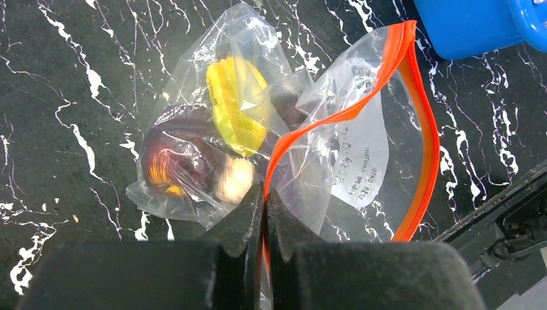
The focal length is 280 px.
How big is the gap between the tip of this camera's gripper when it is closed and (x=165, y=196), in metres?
0.16

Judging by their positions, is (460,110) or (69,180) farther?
(460,110)

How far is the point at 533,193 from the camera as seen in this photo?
407 mm

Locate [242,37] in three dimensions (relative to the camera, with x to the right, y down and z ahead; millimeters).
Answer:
(-28, -130, 301)

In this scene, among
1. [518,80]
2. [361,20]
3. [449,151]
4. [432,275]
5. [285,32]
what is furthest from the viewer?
[518,80]

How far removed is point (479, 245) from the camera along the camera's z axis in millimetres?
382

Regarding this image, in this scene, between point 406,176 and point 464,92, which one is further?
point 464,92

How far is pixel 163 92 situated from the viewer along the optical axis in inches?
11.30

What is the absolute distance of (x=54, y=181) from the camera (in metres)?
0.26

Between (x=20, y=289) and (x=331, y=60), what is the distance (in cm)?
34.7

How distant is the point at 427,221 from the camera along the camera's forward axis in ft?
1.18

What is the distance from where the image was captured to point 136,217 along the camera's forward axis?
0.906ft

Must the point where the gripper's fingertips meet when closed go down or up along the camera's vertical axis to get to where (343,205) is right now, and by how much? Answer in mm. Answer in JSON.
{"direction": "down", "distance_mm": 38}

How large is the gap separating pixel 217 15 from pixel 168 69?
8.2 centimetres

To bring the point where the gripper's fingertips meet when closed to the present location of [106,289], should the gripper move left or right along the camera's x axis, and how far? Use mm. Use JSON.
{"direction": "left", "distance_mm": 16}

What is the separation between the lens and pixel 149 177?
27.4 centimetres

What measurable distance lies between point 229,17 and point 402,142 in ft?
0.84

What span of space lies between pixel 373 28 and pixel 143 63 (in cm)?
27.8

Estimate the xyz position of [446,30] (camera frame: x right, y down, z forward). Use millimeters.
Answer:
(217, -155, 336)

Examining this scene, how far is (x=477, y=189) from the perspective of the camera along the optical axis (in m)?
0.38

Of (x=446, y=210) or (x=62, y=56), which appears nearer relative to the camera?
(x=62, y=56)

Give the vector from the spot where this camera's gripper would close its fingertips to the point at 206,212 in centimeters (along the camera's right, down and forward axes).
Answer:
(-6.0, 3.6, 13.0)

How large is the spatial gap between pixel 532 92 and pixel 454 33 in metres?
0.20

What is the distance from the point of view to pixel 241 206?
111 millimetres

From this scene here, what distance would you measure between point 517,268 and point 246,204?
48.1 centimetres

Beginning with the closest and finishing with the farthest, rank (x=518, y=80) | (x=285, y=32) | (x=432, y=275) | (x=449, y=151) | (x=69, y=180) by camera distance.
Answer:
(x=432, y=275) → (x=69, y=180) → (x=285, y=32) → (x=449, y=151) → (x=518, y=80)

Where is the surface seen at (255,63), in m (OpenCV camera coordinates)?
(-0.014, -0.100, 0.297)
